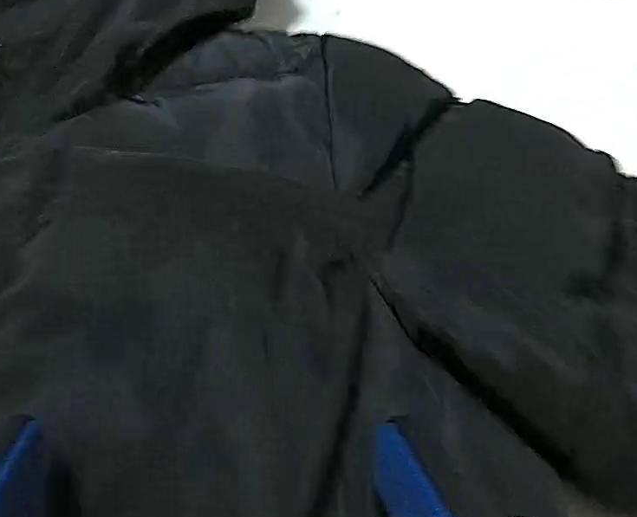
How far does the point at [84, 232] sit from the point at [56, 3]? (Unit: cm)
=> 20.6
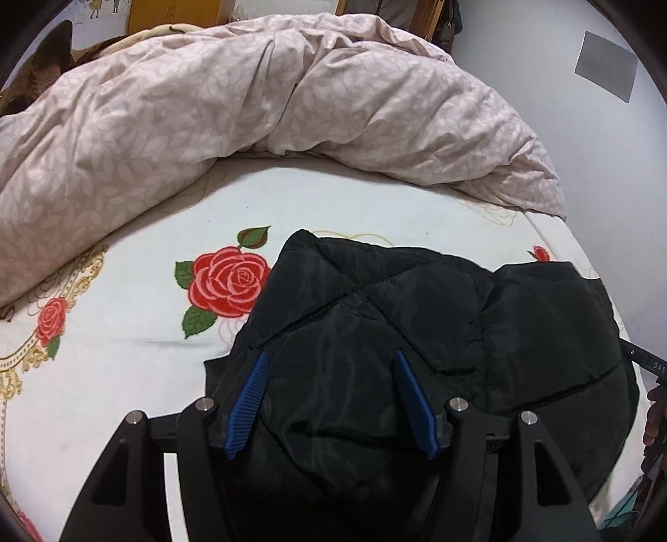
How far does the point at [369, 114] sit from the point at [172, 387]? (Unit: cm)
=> 40.7
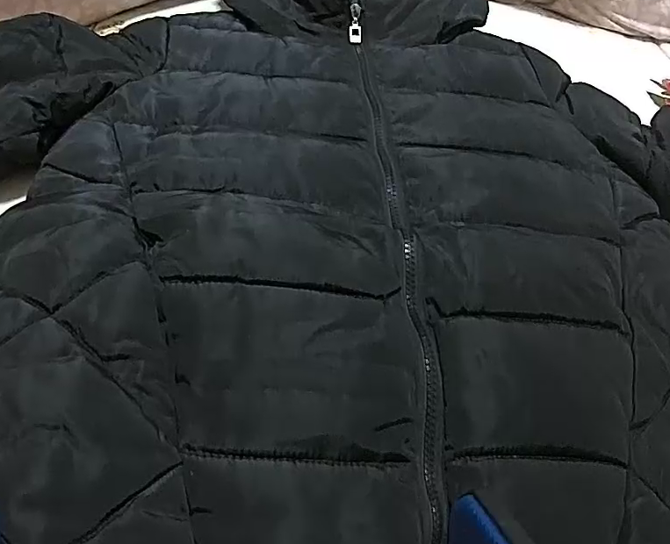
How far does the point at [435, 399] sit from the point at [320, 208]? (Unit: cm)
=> 13.1
